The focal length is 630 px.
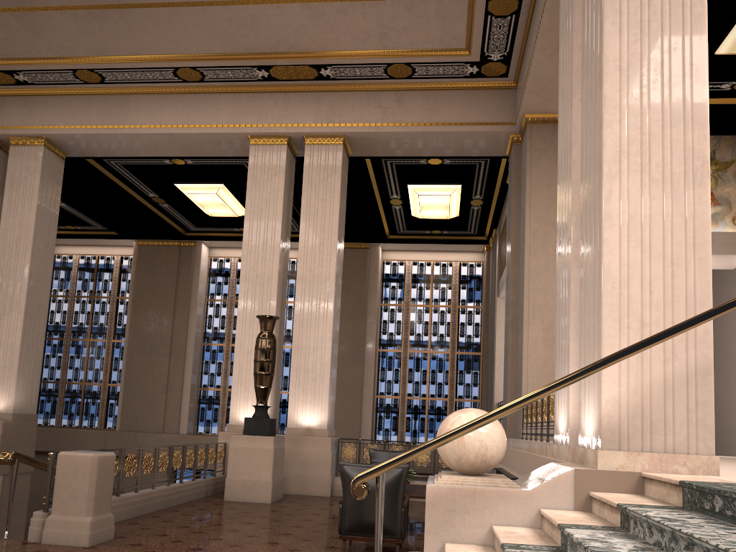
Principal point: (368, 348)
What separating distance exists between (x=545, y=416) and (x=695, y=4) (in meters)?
4.47

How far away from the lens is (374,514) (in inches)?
224

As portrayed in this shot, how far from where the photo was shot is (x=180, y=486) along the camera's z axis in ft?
28.3

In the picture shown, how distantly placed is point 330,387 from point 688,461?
24.8 ft

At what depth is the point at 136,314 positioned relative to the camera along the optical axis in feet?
61.1

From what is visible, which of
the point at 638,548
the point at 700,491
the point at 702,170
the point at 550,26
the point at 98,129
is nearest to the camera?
the point at 638,548

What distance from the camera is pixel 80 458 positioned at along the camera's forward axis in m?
5.69

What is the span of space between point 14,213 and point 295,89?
229 inches

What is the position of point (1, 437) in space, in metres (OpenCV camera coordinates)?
(-6.47, 1.56, 11.16)

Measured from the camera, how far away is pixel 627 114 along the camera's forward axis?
4.36 meters

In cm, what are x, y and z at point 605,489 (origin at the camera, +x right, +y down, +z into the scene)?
(151, 90, 403)

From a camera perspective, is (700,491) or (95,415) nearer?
(700,491)

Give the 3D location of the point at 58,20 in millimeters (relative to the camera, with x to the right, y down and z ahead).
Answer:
(-4903, -5201, 10035)

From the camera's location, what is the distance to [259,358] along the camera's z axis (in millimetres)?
9625

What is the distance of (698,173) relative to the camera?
425cm

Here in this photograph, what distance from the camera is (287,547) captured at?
5.99m

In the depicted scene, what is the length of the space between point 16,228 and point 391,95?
24.3 feet

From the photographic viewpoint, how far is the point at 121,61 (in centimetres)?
1100

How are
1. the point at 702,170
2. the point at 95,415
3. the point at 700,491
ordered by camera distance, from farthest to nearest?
1. the point at 95,415
2. the point at 702,170
3. the point at 700,491

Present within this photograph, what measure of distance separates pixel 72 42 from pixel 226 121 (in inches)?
107

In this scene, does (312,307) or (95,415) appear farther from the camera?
(95,415)

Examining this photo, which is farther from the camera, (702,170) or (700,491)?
(702,170)

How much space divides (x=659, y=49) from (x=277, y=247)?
7.83 meters
